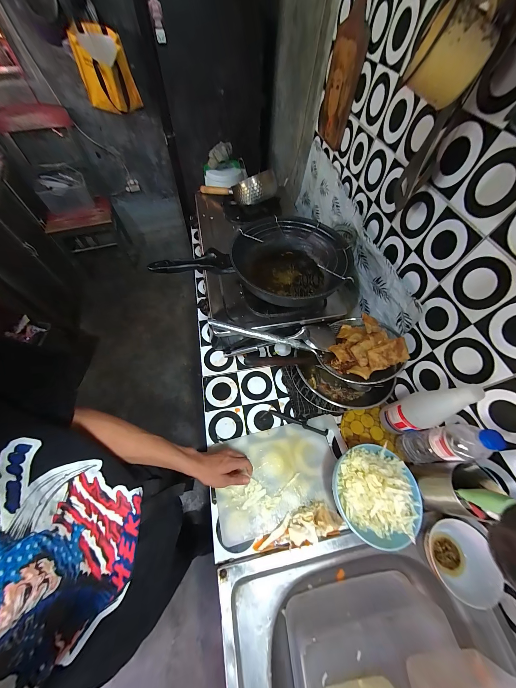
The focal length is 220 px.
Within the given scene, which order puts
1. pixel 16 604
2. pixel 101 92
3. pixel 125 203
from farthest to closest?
pixel 125 203, pixel 101 92, pixel 16 604

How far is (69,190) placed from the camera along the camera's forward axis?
53.61 inches

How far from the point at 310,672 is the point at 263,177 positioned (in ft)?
3.637

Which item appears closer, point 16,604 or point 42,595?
point 16,604

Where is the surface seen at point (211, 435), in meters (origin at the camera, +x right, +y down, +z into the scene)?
(-0.117, 0.230, 0.559)

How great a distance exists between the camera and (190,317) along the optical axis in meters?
1.674

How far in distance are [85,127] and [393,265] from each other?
5.853ft

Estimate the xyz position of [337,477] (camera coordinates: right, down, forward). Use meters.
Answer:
(0.164, 0.277, 0.463)

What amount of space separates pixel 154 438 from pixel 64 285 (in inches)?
58.67

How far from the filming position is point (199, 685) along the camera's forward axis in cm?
86.0

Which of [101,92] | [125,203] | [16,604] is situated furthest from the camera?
[125,203]

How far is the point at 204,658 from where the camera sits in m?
0.888

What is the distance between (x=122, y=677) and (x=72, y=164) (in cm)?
255.1

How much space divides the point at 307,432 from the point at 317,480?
0.103m

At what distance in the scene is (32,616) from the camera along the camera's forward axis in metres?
0.230

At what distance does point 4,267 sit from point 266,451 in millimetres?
1597

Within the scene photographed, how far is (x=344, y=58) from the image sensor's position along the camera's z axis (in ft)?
1.878

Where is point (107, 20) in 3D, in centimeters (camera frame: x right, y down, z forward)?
(-63.9, -138.0, 95.3)

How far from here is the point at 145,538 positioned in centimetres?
35.6

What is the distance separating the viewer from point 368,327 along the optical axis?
1.823 ft

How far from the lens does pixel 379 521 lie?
0.429 meters

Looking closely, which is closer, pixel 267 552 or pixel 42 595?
pixel 42 595

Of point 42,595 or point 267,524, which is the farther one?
point 267,524
